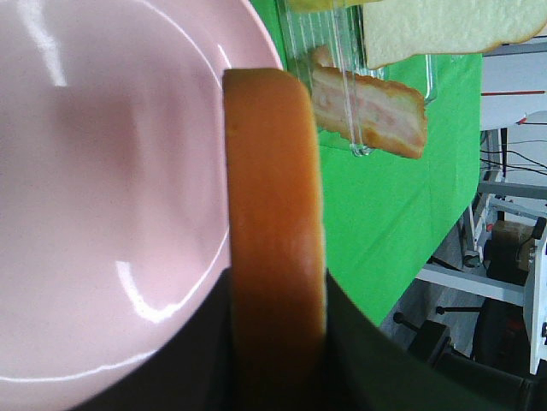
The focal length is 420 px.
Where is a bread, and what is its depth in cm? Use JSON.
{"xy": [403, 29], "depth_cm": 32.2}
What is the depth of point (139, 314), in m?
0.21
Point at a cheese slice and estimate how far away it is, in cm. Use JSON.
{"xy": [272, 151], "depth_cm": 7.6}
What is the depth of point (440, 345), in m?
0.50
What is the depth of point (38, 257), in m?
0.17
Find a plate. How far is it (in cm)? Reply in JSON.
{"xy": [114, 214], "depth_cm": 19.2}
